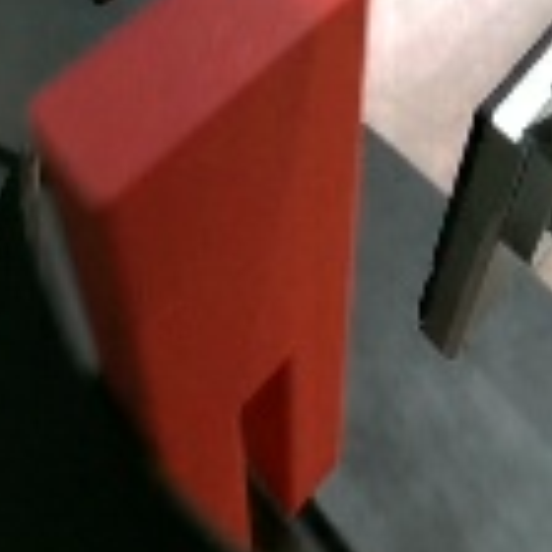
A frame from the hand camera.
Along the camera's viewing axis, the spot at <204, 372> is 168 mm out.
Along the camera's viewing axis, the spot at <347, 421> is 413 mm out.
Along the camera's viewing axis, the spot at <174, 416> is 167 mm out.
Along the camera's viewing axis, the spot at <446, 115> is 620 mm out.
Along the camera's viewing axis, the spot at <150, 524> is 161 mm out.
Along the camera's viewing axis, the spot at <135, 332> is 143 mm out.
